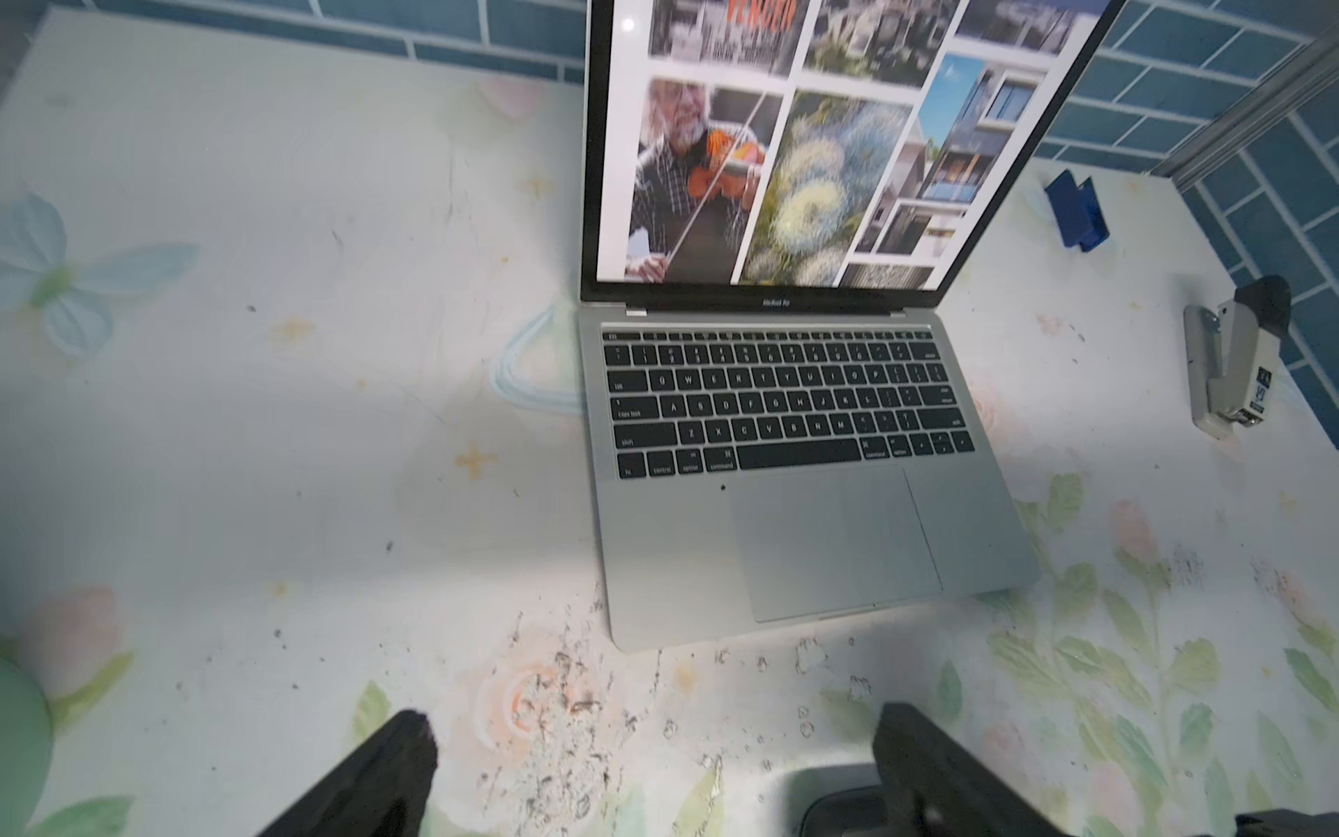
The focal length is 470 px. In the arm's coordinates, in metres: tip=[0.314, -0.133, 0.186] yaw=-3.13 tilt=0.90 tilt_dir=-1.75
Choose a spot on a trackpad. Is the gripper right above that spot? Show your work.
Trackpad: at (834, 550)
Where the gripper would land: (580, 682)
Error right in the image ≈ 0.159 m
Error up in the image ≈ 0.071 m
Image right, in the arm's axes = (cos(yaw), sin(yaw)) = (cos(-3.13), sin(-3.13)) = (-1.000, -0.012)
Image up, in the arm's axes = (-sin(yaw), cos(yaw)) = (0.012, -1.000)
Move = error right × image right + error up × image up = 0.159 × (-1.000, -0.012) + 0.071 × (0.012, -1.000) = (-0.158, -0.073) m
Target = tip + move = (0.314, -0.133) + (-0.158, -0.073) = (0.156, -0.206) m
Length of the move = √((-0.158)² + (-0.073)²) = 0.174 m
Lined up (within 0.02 m)? 0.174 ≥ 0.02, so no
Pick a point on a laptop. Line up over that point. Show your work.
Laptop: at (811, 141)
Where the gripper would land: (580, 682)
Error right in the image ≈ 0.109 m
Error up in the image ≈ 0.274 m
Image right, in the arm's axes = (cos(yaw), sin(yaw)) = (cos(-3.13), sin(-3.13)) = (-1.000, -0.012)
Image up, in the arm's axes = (-sin(yaw), cos(yaw)) = (0.012, -1.000)
Move = error right × image right + error up × image up = 0.109 × (-1.000, -0.012) + 0.274 × (0.012, -1.000) = (-0.106, -0.275) m
Target = tip + move = (0.314, -0.133) + (-0.106, -0.275) = (0.208, -0.408) m
Length of the move = √((-0.106)² + (-0.275)²) = 0.295 m
Already lined up (within 0.02 m)? 0.295 ≥ 0.02, so no
